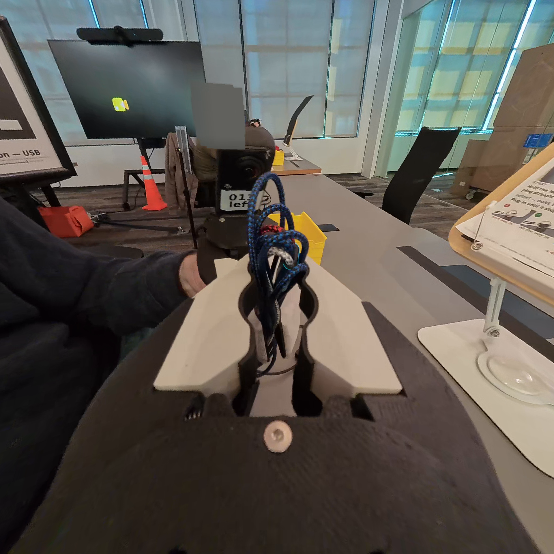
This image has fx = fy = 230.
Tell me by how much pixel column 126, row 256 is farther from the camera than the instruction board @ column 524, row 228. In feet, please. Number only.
0.8

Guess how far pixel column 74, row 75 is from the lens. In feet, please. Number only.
9.1

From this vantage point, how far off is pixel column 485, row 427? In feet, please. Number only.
1.0

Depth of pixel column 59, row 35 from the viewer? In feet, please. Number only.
11.2

